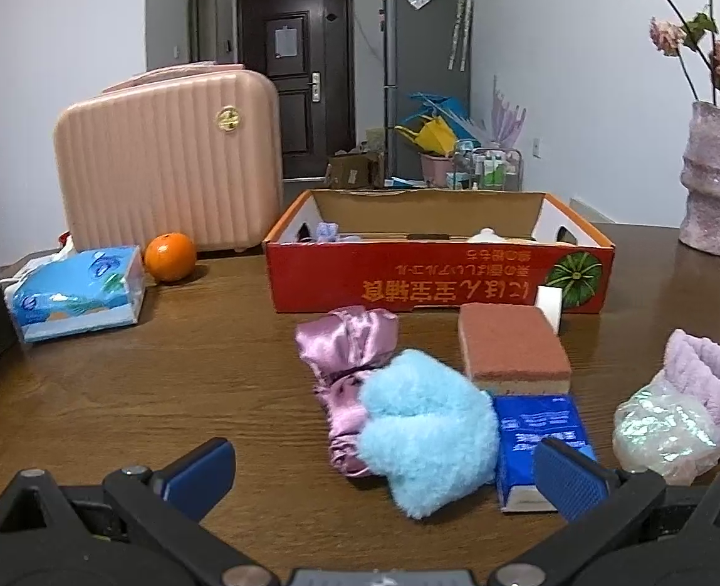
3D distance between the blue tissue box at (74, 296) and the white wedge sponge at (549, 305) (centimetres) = 44.3
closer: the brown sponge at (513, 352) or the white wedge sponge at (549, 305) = brown sponge
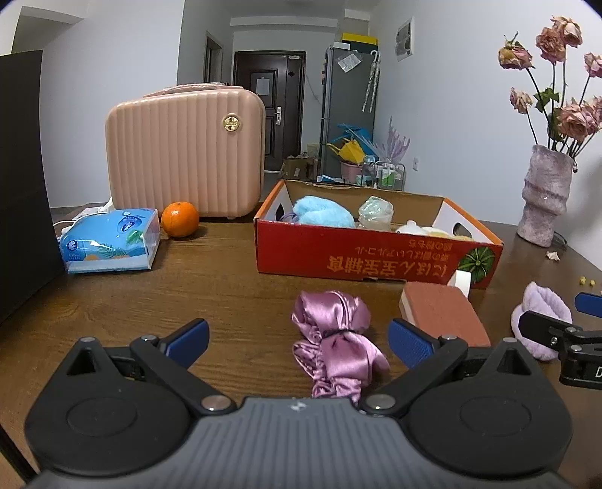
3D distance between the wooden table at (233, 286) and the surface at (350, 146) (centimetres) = 249.2
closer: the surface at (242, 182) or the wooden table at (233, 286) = wooden table at (233, 286)
